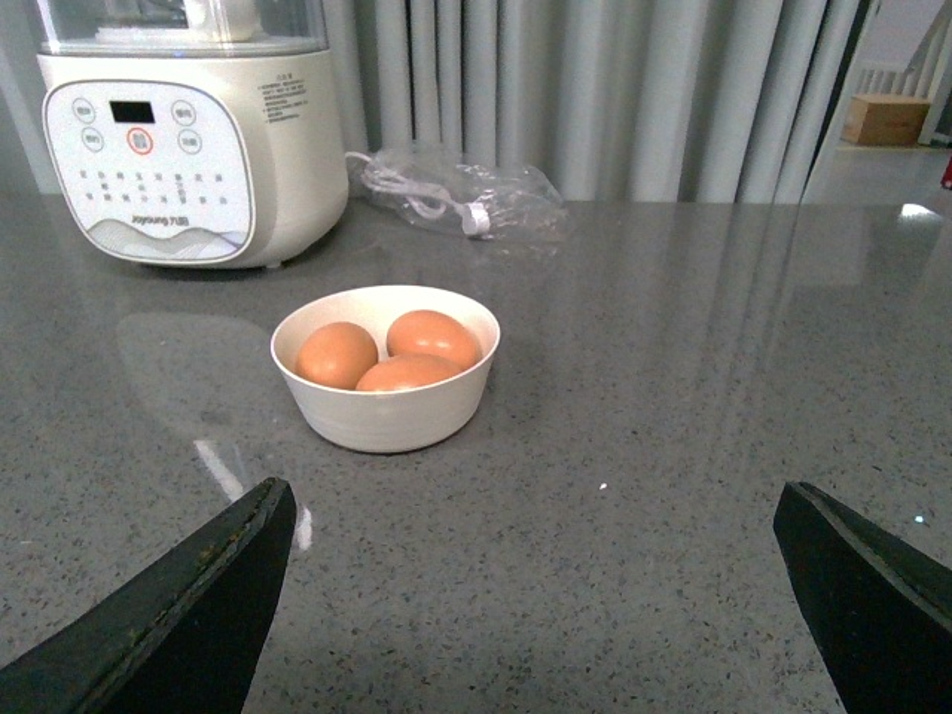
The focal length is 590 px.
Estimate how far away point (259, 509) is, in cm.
8.9
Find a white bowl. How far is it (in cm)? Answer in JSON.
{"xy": [378, 423], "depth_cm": 27.6}
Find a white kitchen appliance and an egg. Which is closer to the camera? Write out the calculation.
White kitchen appliance: pixel (194, 122), depth ≈ 40.8 cm
Egg: pixel (421, 330), depth ≈ 32.7 cm
Compare the depths: 32.7 < 40.8
Answer: egg
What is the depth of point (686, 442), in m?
0.309
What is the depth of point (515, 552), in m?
0.245
